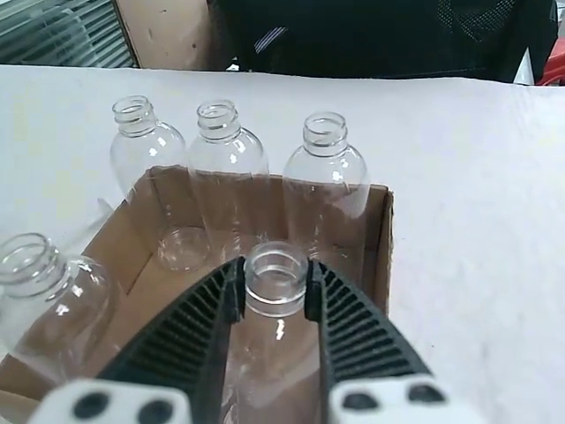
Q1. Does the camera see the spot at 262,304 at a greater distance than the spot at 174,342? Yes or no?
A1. Yes

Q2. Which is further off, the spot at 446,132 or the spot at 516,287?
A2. The spot at 446,132

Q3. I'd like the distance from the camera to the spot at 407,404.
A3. 7.3 cm

